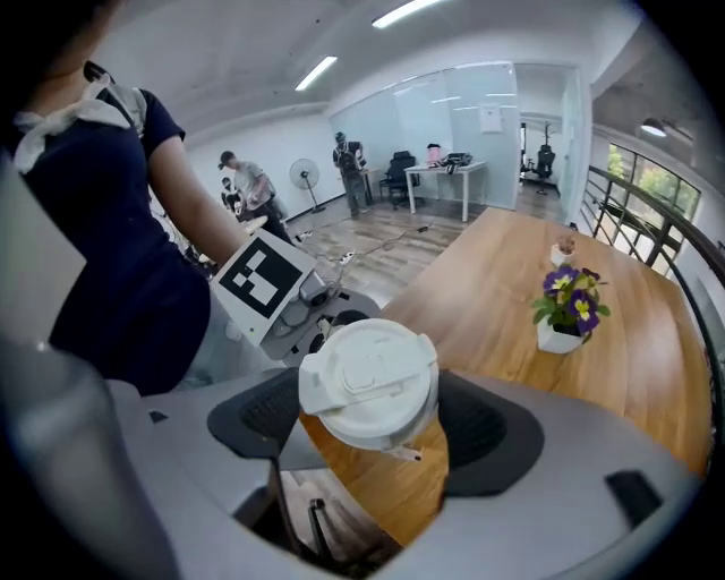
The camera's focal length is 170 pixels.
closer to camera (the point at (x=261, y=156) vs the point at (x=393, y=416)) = point at (x=393, y=416)
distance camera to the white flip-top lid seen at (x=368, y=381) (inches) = 3
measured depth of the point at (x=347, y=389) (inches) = 3
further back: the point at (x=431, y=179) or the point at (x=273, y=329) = point at (x=431, y=179)
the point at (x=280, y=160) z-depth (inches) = 121
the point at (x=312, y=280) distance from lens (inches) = 6
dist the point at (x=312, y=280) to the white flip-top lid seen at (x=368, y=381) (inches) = 4
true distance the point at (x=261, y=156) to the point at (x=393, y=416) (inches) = 181
